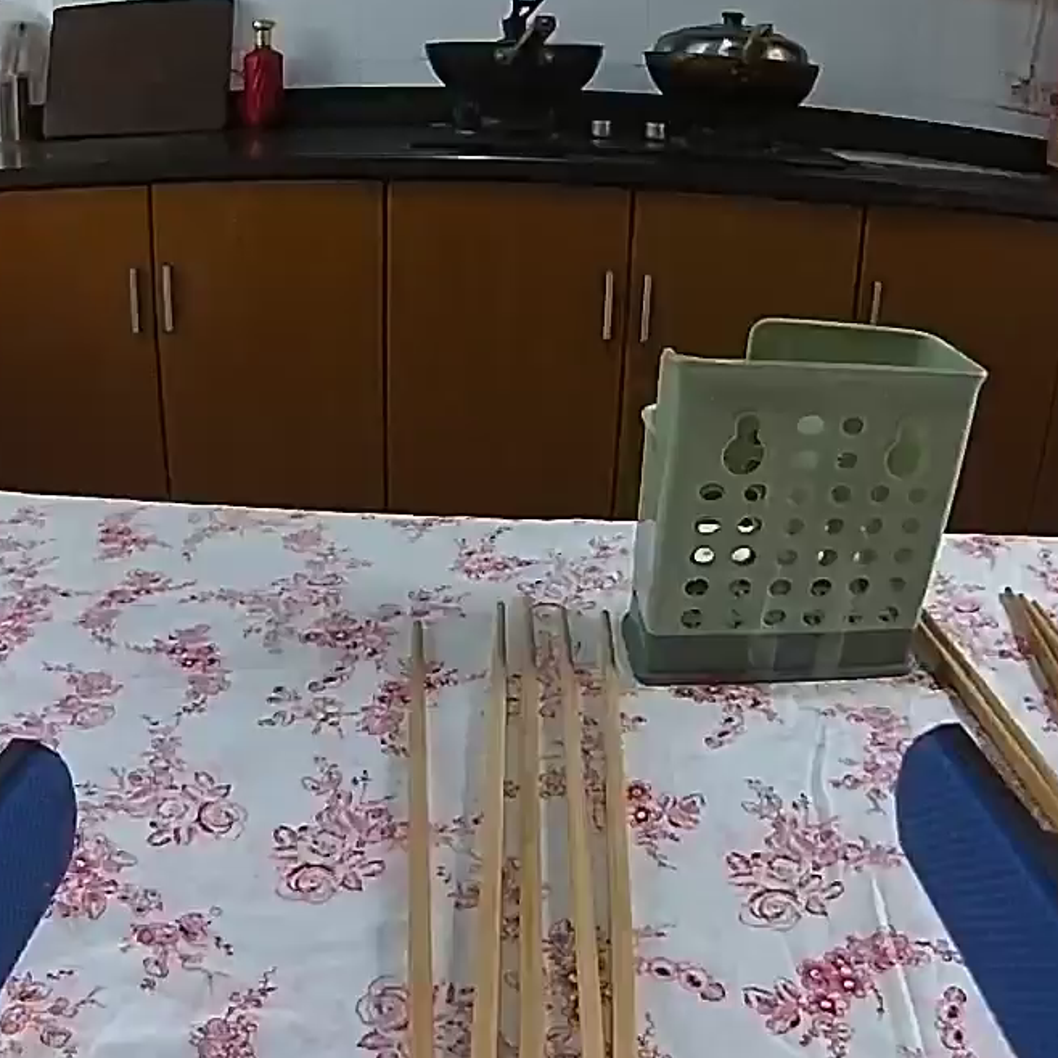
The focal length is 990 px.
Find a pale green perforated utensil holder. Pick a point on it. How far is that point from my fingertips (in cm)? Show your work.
Where the fingertips would meet: at (485, 716), depth: about 13.1 cm
Pale green perforated utensil holder: at (798, 468), depth: about 37.2 cm
Ahead = object depth - fingertip depth = 37.2 - 13.1 = 24.1 cm
Right of the fingertips: about 12.1 cm
Down from the fingertips: about -3.1 cm
Total distance = sqrt(ahead^2 + right^2 + down^2) = sqrt(24.1^2 + 12.1^2 + (-3.1)^2) = 27.1 cm
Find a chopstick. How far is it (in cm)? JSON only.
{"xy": [574, 751], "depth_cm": 35.7}
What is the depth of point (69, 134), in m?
1.900
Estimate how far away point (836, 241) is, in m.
1.487
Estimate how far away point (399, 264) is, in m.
1.517
